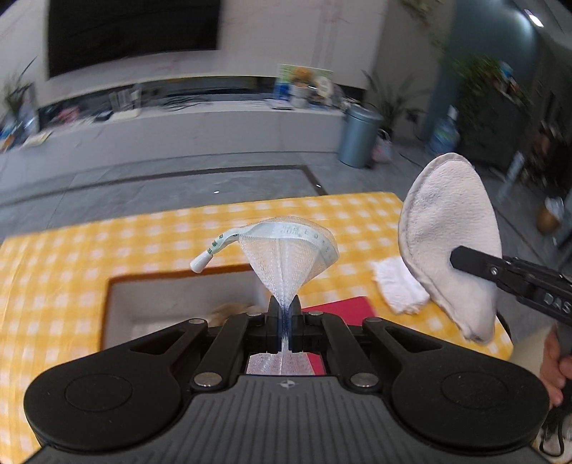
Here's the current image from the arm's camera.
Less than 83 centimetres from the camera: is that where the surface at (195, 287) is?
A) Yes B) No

A) Yes

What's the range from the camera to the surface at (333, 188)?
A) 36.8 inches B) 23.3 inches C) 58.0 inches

C) 58.0 inches

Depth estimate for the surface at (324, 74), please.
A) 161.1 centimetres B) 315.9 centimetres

A) 161.1 centimetres

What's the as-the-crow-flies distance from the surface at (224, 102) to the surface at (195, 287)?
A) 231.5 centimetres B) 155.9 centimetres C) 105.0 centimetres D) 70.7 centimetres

B) 155.9 centimetres

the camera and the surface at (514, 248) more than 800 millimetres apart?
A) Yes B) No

A) Yes

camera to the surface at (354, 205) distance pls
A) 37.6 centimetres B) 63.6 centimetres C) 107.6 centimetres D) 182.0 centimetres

B) 63.6 centimetres

